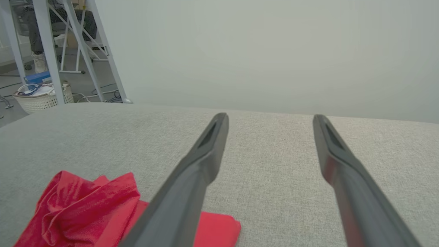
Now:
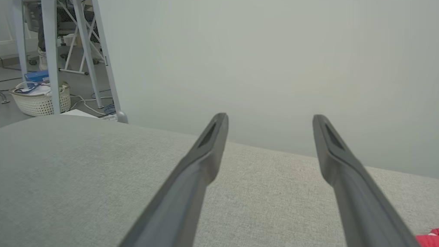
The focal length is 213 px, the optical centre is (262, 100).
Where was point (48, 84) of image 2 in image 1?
[49, 84]
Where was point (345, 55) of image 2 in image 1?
[334, 20]
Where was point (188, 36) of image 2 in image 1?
[183, 17]
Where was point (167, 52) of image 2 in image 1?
[165, 35]
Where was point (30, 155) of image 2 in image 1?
[55, 135]
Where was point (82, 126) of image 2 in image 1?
[97, 109]
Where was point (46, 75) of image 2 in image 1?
[47, 75]
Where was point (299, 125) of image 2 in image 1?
[297, 92]
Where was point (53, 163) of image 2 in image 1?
[79, 138]
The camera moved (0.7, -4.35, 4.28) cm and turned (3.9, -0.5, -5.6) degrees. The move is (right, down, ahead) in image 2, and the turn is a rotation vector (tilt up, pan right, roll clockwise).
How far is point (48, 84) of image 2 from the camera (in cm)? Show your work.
Same point in image 1: (49, 84)
Lens distortion: too large to triangulate
Estimated depth ≈ 135.0 cm
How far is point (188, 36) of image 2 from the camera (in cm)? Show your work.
Same point in image 1: (183, 17)
Lens distortion: small
With the camera's turn undone = (183, 17) rotated by (-3.9, 0.5, 5.6) degrees = (195, 27)
Parallax in y = 27 - 36 = -9 px, too small to triangulate
Estimated depth ≈ 62.8 cm
